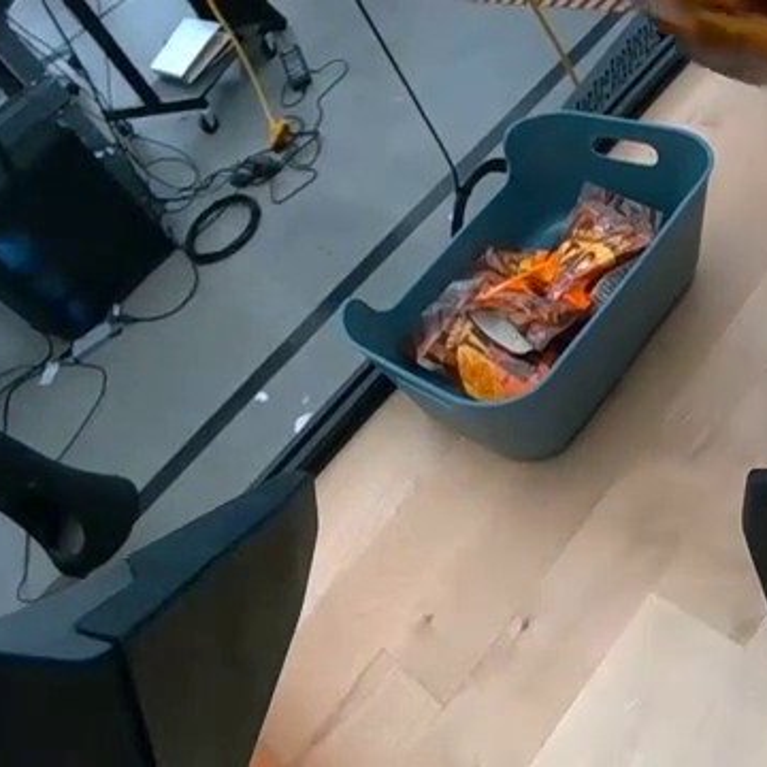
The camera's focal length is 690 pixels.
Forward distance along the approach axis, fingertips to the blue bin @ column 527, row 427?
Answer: Approximately 221 millimetres
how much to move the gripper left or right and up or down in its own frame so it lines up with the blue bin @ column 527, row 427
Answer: Right by 23 millimetres; down by 80 millimetres
